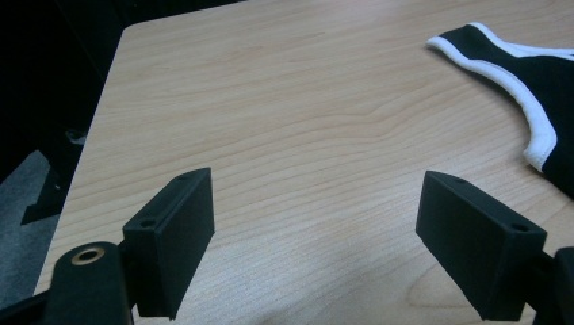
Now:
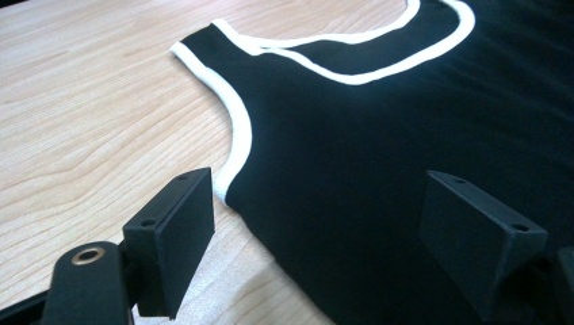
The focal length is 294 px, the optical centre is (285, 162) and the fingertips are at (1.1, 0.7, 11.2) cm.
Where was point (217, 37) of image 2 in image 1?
[476, 36]
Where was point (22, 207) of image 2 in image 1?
[334, 132]
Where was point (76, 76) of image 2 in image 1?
[340, 51]
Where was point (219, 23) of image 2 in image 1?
[478, 25]
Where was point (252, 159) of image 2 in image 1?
[562, 139]
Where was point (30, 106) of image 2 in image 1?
[311, 66]
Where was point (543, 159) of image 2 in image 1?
out of view
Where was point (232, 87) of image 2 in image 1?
[517, 78]
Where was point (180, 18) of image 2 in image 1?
[419, 19]
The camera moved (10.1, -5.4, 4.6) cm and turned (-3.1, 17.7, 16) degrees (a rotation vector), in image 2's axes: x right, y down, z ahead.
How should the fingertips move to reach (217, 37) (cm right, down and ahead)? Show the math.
In image 1: (476, 36)
Lens distortion: small
Without the rotation = (476, 36) rotated by (3.1, -17.7, -16) degrees = (332, 1)
Disparity in x = 332 - 217 = 115 px
Pixels from centre = 332 - 285 = 47 px
Depth = (focal length * move right - pixels from centre * move ahead) / disparity = (294 * 10.1 - 47 * 4.6) / 115 = (2969.4 - 216.2) / 115 = 2753.2 / 115 = 23.9 cm
Right of the camera = (x - centre x) * depth / focal length = (217 - 285) * 23.9 / 294 = -5.5 cm
Down from the camera = (y - centre y) * depth / focal length = (37 - 162) * 23.9 / 294 = -10.2 cm
From the fingertips = (right, down, depth) - fingertips = (-5.5, -10.2, 23.9) - (1.1, 0.7, 11.2) = (-6.6, -10.9, 12.7) cm
Between the fingers? no
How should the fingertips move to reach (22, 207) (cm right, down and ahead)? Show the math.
In image 1: (334, 132)
Lens distortion: small
Without the rotation = (334, 132) rotated by (3.1, -17.7, -16) degrees = (231, 116)
Disparity in x = 231 - 22 = 209 px
Pixels from centre = 231 - 285 = -54 px
Depth = (focal length * move right - pixels from centre * move ahead) / disparity = (294 * 10.1 - (-54) * 4.6) / 209 = (2969.4 - (-248.4)) / 209 = 3217.8 / 209 = 15.4 cm
Right of the camera = (x - centre x) * depth / focal length = (22 - 285) * 15.4 / 294 = -13.8 cm
Down from the camera = (y - centre y) * depth / focal length = (207 - 162) * 15.4 / 294 = 2.4 cm
From the fingertips = (right, down, depth) - fingertips = (-13.8, 2.4, 15.4) - (1.1, 0.7, 11.2) = (-14.9, 1.7, 4.2) cm
Between the fingers? no
